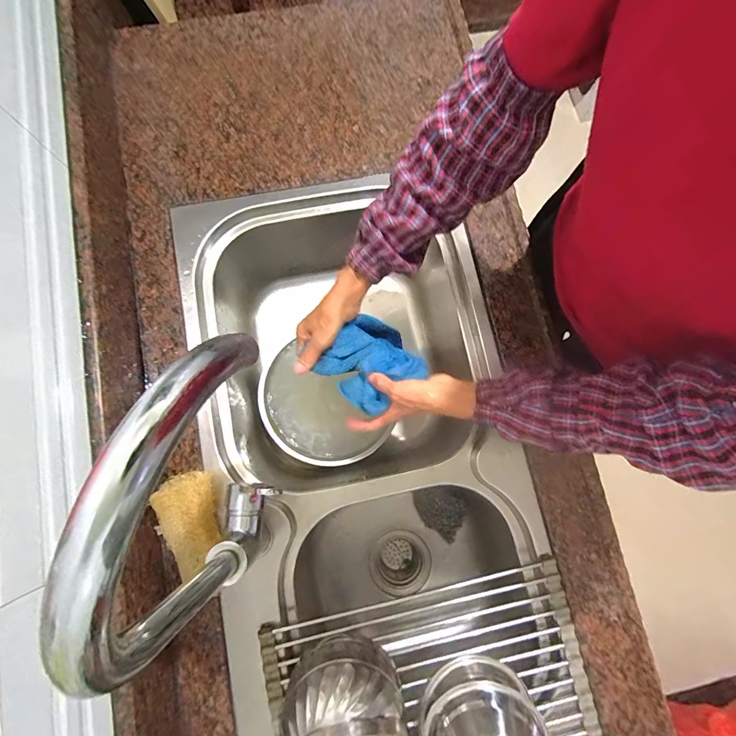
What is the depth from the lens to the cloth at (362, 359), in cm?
48.6
